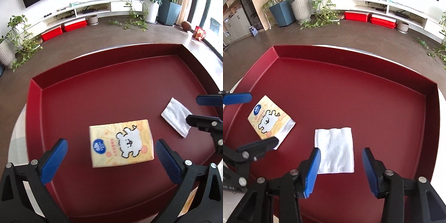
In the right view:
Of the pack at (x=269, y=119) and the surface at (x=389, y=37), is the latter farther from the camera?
yes
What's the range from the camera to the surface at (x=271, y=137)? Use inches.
4.5 in
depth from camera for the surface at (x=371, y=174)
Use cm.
7.9 cm
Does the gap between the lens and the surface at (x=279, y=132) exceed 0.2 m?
no
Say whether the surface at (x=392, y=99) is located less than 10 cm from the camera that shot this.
no
